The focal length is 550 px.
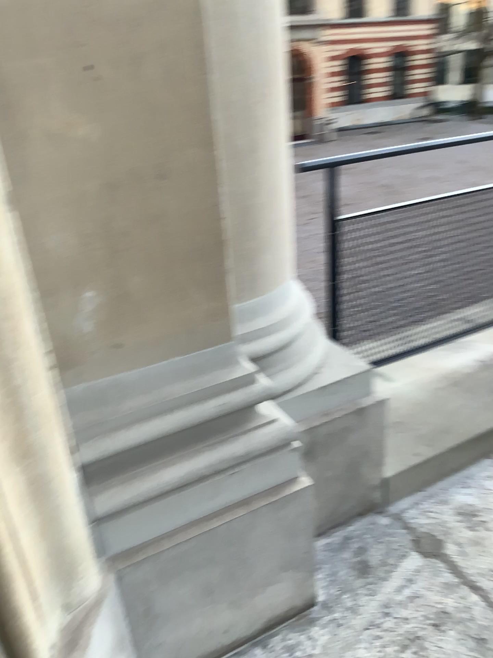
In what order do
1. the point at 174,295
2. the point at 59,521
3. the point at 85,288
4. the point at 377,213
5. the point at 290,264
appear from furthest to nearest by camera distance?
the point at 377,213 → the point at 290,264 → the point at 174,295 → the point at 85,288 → the point at 59,521

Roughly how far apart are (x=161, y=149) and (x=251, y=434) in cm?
70

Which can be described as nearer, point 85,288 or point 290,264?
point 85,288

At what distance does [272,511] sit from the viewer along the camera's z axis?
1.41 meters

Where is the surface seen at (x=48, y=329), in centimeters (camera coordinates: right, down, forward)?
(-37, 1, 102)

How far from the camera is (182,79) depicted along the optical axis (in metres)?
1.06

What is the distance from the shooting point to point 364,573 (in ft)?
5.69

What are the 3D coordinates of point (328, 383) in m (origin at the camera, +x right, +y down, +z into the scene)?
(0.26, 0.19, 1.68)

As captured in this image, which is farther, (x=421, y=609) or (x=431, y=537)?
(x=431, y=537)

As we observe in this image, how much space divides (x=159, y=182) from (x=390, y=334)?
4.66ft

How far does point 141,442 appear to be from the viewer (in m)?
1.27

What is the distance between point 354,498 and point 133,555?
0.87m

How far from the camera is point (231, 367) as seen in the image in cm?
135

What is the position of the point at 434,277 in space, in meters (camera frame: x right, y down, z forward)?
(0.78, -0.18, 2.25)

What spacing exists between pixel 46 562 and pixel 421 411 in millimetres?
1633

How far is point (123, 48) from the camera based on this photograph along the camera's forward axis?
100 centimetres

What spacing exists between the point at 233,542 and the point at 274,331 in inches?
22.7

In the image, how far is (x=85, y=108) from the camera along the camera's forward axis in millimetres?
1014

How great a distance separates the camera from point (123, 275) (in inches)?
45.7

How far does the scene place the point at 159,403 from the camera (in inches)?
50.2

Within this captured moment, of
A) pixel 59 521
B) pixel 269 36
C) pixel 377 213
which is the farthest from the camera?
pixel 377 213

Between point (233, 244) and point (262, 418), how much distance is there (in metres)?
0.45

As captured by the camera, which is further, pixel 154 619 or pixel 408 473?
pixel 408 473
